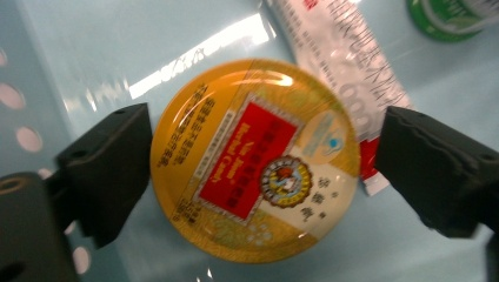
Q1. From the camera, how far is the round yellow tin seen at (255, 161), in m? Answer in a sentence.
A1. Judging by eye, the round yellow tin seen at (255, 161) is 0.076 m from the camera.

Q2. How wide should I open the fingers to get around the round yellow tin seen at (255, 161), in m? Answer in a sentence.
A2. The real width of the round yellow tin seen at (255, 161) is roughly 0.062 m.

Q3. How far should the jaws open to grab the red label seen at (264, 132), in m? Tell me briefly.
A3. The red label seen at (264, 132) is roughly 0.013 m across.

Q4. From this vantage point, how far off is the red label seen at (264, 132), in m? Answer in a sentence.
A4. Along the camera's viewing axis, the red label seen at (264, 132) is 0.076 m out.

